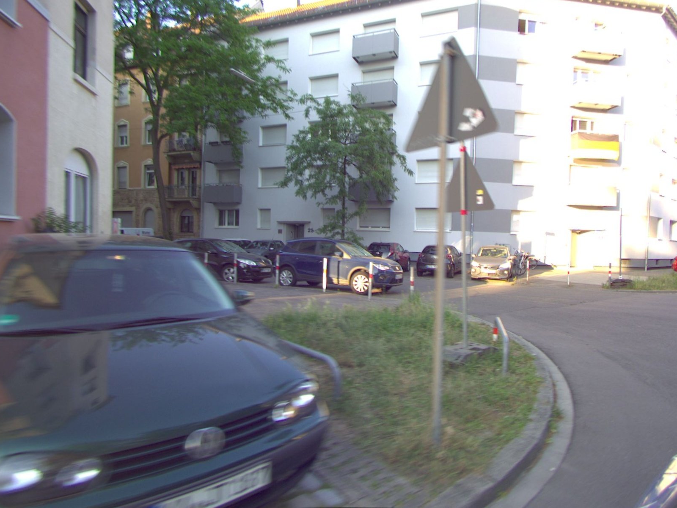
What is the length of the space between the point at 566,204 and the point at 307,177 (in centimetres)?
1529

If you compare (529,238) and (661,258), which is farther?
(661,258)

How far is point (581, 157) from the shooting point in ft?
80.3

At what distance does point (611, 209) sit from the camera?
24915 mm

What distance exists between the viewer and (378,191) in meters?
22.7

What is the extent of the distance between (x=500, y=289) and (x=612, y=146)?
51.4ft

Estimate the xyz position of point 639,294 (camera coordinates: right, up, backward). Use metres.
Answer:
(9.61, -1.26, -13.18)

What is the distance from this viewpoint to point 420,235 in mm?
24785

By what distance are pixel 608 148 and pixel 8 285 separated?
27.8 m

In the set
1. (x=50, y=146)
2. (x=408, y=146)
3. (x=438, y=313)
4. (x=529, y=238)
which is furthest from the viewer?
(x=529, y=238)

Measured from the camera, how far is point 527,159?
2441cm

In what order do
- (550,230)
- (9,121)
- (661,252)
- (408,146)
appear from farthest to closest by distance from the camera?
1. (661,252)
2. (550,230)
3. (9,121)
4. (408,146)

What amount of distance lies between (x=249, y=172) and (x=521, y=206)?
717 inches

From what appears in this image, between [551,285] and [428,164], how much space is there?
1124 centimetres

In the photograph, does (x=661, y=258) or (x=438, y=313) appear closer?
(x=438, y=313)

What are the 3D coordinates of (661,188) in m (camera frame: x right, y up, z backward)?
(20.62, 4.00, -26.16)

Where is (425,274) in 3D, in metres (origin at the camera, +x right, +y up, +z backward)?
(4.18, -0.94, -20.00)

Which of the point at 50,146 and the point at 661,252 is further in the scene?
the point at 661,252

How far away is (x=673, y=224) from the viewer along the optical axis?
1099 inches

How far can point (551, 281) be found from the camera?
17283 mm

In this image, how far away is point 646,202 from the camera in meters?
25.1

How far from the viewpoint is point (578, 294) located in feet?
42.6

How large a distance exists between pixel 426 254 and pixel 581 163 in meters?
13.2
